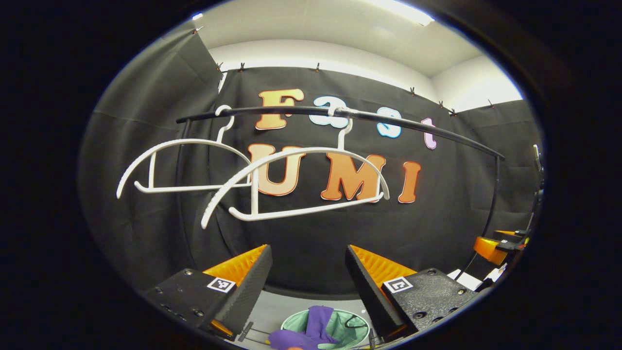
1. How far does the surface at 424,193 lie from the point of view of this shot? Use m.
Around 0.725 m.
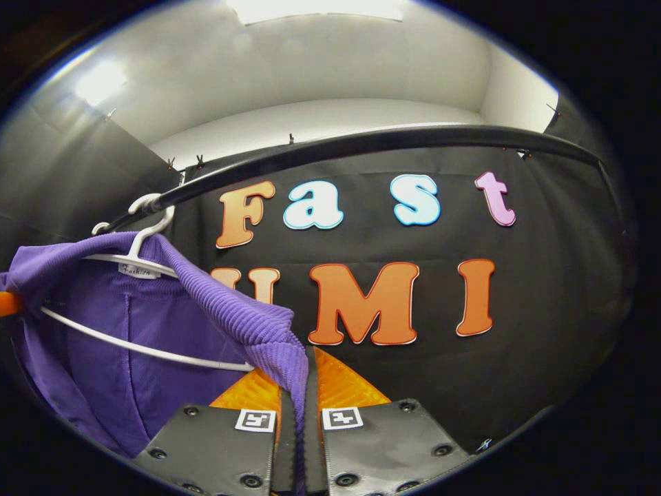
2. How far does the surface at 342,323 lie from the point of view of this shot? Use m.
Around 0.727 m.
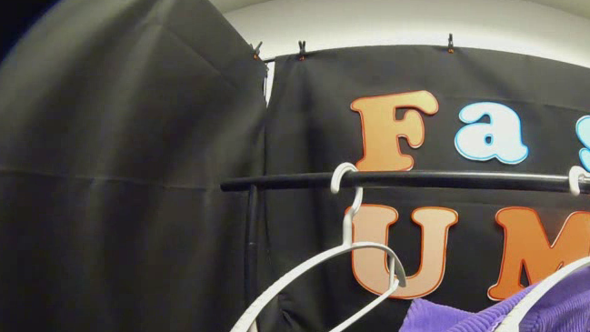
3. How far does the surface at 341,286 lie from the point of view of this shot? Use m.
Around 0.812 m.
